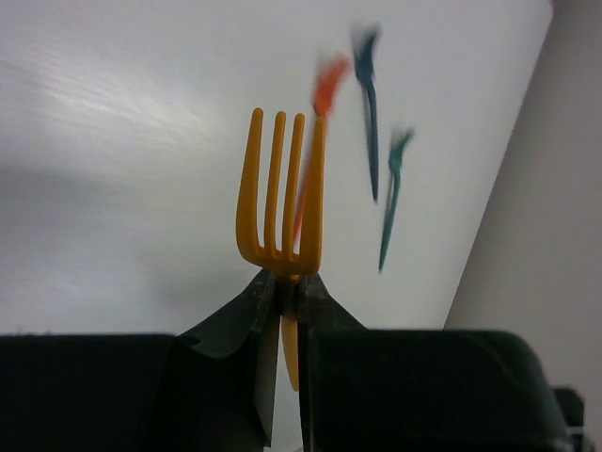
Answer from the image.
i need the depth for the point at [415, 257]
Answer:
around 20.0 inches
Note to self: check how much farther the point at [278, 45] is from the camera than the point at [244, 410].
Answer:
around 7.7 inches
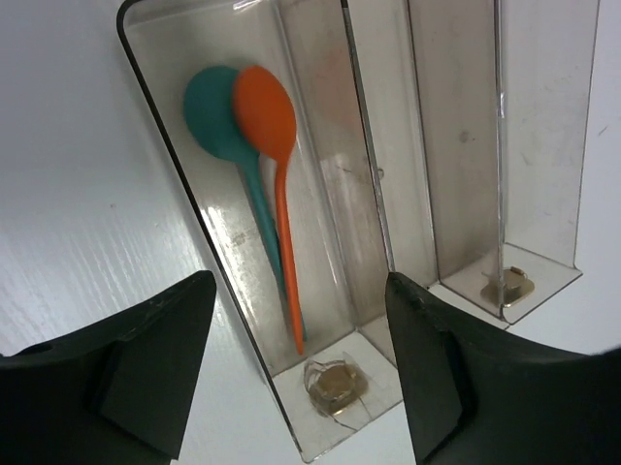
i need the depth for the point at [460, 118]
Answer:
around 10.2 inches
